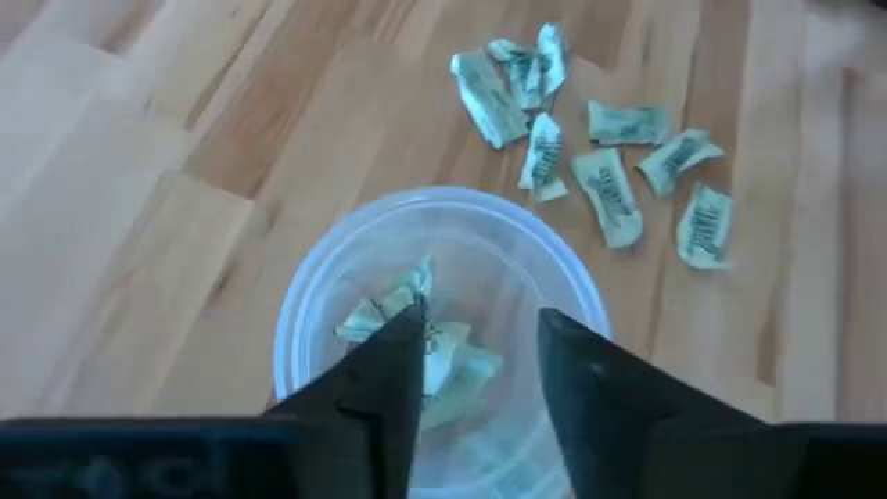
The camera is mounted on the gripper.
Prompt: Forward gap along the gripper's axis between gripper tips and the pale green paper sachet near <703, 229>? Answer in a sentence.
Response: Counting only the direction the gripper points, the pale green paper sachet near <703, 229> is ahead of the jaw tips by 0.170 m.

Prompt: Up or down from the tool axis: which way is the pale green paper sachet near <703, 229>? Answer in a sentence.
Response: In the gripper frame, pointing straight at the pale green paper sachet near <703, 229> requires the gripper to move down.

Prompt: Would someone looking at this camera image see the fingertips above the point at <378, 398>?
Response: Yes.

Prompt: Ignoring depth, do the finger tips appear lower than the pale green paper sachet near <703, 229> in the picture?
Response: Yes.

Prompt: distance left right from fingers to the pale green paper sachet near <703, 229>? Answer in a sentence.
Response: The arm's lateral step to align the jaws with the pale green paper sachet near <703, 229> is 0.149 m to the right.

